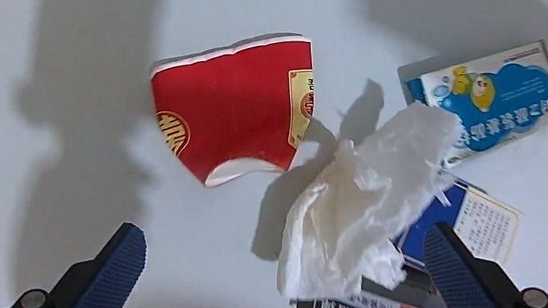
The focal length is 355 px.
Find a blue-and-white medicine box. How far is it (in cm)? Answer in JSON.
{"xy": [487, 100], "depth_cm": 20.0}
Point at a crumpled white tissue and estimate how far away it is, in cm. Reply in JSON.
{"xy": [360, 200], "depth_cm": 17.1}
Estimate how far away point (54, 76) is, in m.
0.219
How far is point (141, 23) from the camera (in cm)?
22.0
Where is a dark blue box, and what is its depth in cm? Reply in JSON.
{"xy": [466, 223], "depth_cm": 18.9}
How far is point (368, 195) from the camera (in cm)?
16.9
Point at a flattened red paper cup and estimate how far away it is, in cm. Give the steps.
Position in the image: (234, 113)
Endpoints: (159, 127), (313, 94)
Size in the image = sqrt((313 - 159)^2 + (127 - 94)^2) = 157 px
Physical size ≈ 9.3 cm
Distance from the camera = focal length * physical size / size in the image = 355 * 9.3 / 157 = 21.0 cm
